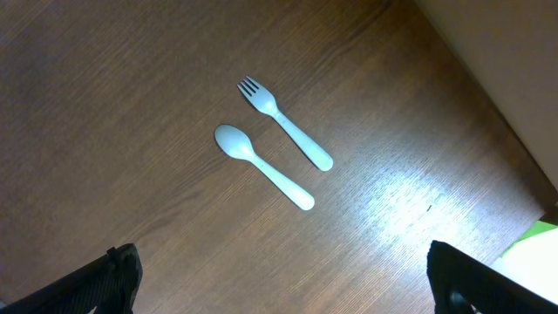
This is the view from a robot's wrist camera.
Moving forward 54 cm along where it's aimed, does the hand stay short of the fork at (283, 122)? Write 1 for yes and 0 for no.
0

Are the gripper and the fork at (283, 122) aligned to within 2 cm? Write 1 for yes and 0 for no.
0

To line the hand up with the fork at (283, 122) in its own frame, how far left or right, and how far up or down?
right 0.7 cm, then down 4.1 cm

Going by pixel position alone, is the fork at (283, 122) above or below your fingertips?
above

